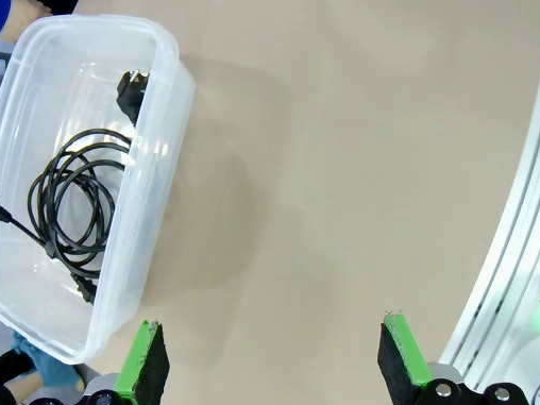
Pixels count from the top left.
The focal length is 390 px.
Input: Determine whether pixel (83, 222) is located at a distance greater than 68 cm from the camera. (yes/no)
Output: no
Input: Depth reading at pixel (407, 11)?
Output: about 37 cm
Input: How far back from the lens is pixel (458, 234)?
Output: about 35 cm
